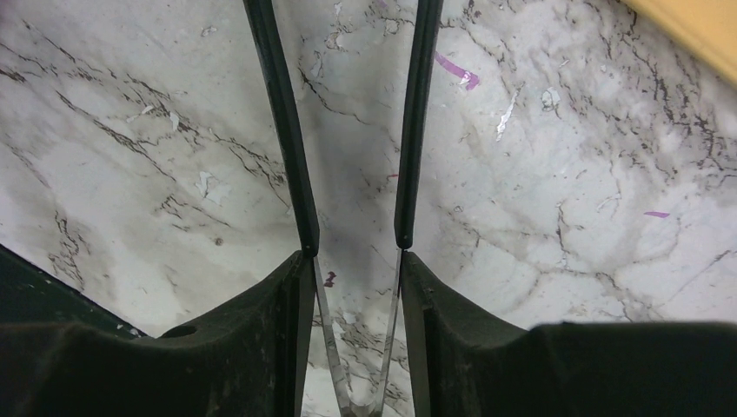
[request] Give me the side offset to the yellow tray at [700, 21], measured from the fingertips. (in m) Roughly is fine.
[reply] right by 0.12 m
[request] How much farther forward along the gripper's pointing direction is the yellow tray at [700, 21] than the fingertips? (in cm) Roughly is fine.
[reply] approx. 5 cm
